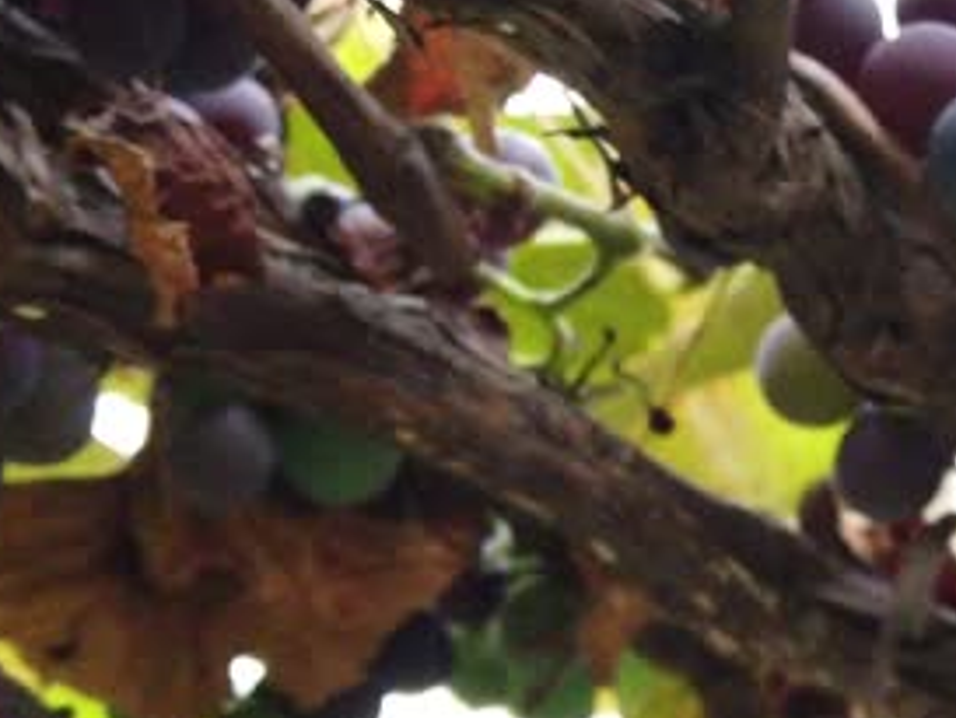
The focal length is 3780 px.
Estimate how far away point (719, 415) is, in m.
0.55
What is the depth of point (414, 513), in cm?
47.7
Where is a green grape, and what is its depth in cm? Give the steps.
Location: (334, 464)
Edge pixels: (278, 446), (393, 478)
Span in pixels = sqrt((393 - 278)^2 + (478 - 446)^2) = 119 px
Actual span ≈ 1.4 cm
Distance = focal length * actual span / span in pixels = 3780 * 1.4 / 119 = 44.5 cm
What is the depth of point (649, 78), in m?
0.38
